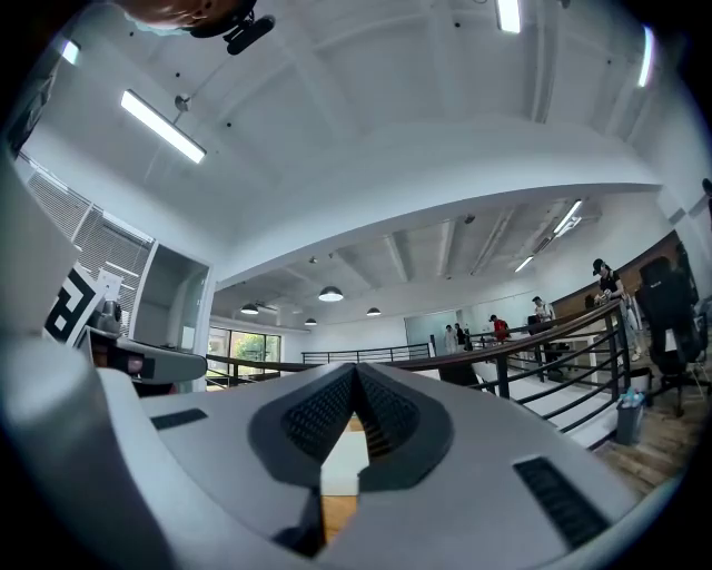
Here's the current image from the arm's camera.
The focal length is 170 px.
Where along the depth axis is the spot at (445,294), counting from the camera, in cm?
About 676.6 centimeters.
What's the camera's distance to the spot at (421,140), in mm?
About 1685 millimeters.
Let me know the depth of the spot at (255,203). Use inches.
About 106.8 inches.
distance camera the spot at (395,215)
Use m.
About 1.443 meters.
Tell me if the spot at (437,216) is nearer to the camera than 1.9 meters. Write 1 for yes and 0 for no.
1
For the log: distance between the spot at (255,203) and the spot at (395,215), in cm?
About 273.2 centimeters.
